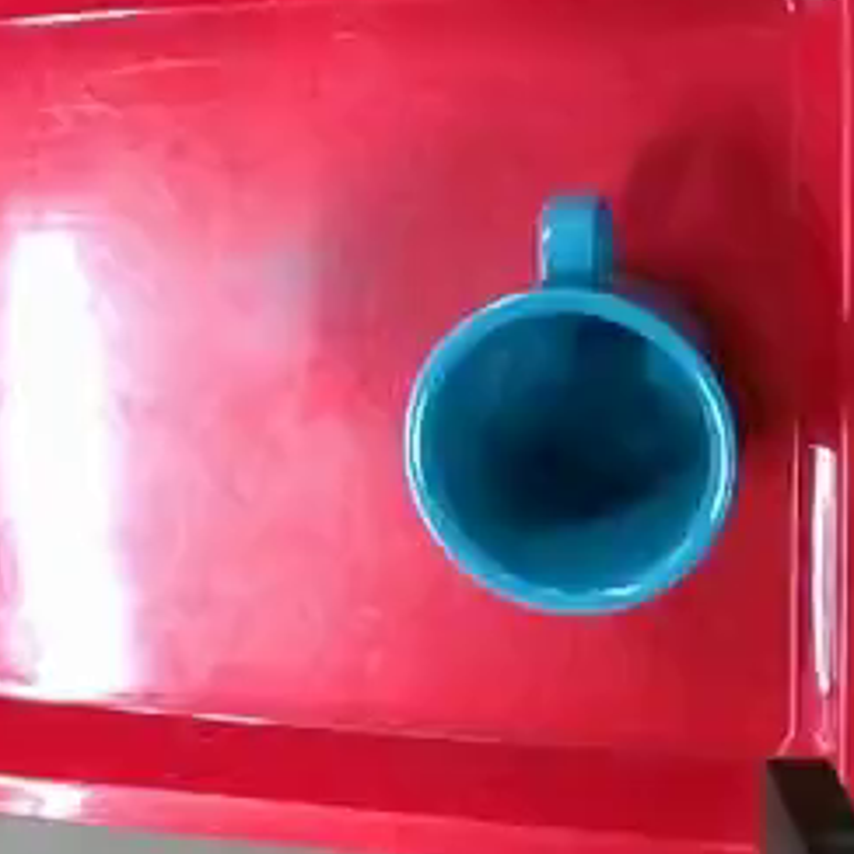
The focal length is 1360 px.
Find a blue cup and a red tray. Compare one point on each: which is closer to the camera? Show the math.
Blue cup: pixel (565, 446), depth ≈ 37.2 cm
Red tray: pixel (134, 400), depth ≈ 41.1 cm
Depths: 37.2 < 41.1
Closer to the camera: blue cup
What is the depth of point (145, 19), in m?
0.39
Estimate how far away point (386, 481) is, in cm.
39.5
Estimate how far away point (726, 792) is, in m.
0.37
